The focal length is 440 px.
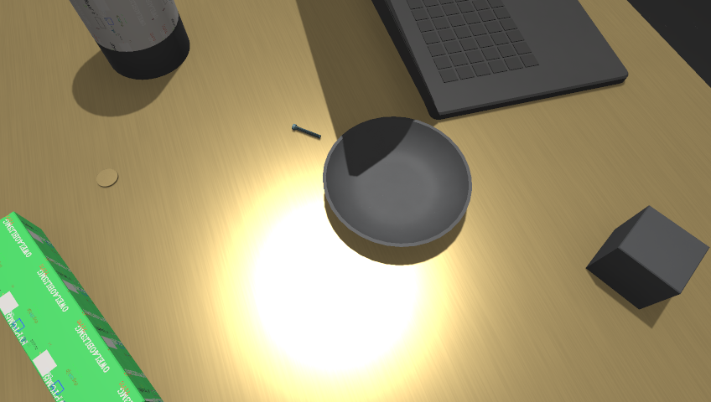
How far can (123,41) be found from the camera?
1.389 ft

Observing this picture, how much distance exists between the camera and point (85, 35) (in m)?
0.496

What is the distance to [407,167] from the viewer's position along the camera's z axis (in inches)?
16.80

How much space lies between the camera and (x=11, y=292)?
0.327 meters

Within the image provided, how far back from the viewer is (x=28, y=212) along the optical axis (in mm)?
398

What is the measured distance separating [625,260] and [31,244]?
46.7 centimetres

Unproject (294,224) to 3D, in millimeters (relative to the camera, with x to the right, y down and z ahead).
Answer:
(-55, 22, 400)

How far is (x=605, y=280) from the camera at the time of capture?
381mm

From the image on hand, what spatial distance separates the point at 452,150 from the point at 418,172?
38 millimetres

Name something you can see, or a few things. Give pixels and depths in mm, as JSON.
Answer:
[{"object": "coin", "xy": [107, 177], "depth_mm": 414}, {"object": "cube", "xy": [648, 259], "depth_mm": 340}, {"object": "bowl", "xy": [397, 181], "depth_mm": 420}]

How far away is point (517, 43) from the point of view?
0.494m

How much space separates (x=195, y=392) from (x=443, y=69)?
1.265 ft

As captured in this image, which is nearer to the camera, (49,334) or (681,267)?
(49,334)

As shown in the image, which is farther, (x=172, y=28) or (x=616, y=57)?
(x=616, y=57)

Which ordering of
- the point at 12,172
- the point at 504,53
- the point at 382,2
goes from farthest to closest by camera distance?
1. the point at 504,53
2. the point at 12,172
3. the point at 382,2

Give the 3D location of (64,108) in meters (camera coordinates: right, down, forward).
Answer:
(-0.297, -0.095, 0.450)

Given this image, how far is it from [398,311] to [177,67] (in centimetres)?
34.9

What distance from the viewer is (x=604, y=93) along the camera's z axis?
1.583ft
